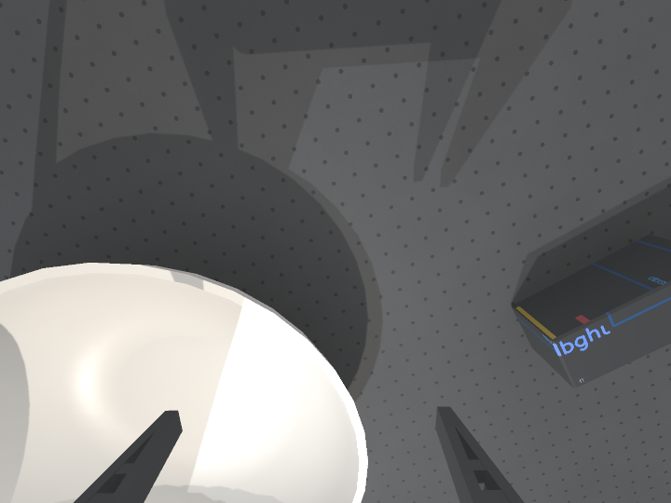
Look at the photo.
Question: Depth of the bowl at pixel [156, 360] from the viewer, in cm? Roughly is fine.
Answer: 14 cm.

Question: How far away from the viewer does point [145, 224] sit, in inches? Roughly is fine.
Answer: 5 in.

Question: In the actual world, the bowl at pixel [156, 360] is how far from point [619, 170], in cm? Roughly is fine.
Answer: 20 cm.

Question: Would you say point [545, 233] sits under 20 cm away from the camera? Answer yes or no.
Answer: Yes.

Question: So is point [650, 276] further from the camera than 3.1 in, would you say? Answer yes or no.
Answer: Yes.

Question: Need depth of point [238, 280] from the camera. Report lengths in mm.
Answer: 137 mm.

